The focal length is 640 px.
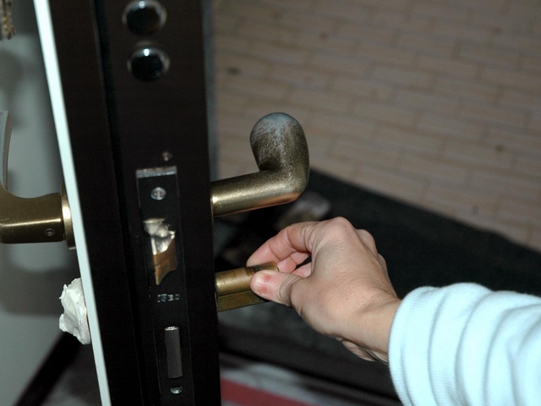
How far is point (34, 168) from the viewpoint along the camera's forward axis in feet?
3.54

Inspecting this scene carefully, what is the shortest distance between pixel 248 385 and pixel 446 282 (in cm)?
57

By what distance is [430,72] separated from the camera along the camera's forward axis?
226 centimetres

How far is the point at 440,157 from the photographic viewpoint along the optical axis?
1994 millimetres

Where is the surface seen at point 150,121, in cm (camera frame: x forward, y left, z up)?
(39, 7, 5)

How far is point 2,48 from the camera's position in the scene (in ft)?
2.94

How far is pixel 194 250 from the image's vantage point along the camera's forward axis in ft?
1.49

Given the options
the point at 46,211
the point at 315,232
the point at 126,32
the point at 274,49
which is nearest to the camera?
the point at 126,32

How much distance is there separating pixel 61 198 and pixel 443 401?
332 millimetres

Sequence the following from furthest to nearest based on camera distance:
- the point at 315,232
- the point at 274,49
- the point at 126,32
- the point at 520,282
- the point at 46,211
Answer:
the point at 274,49 > the point at 520,282 > the point at 315,232 > the point at 46,211 > the point at 126,32

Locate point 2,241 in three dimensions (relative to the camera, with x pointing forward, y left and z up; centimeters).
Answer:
(46, 19, -3)

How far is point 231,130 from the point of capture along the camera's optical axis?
6.69 feet

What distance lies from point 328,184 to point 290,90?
1.54 feet

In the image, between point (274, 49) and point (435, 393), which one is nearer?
point (435, 393)

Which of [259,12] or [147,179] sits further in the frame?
[259,12]

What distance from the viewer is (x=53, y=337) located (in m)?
1.33

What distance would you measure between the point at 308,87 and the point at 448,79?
491mm

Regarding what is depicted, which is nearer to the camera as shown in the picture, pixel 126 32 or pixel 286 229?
pixel 126 32

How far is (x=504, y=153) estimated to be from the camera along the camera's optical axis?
6.59ft

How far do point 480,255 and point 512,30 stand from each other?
1147mm

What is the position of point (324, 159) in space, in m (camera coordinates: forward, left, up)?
(1.96, -0.16, 0.13)

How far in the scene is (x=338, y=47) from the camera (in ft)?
7.77

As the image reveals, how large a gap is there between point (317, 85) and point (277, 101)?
17cm
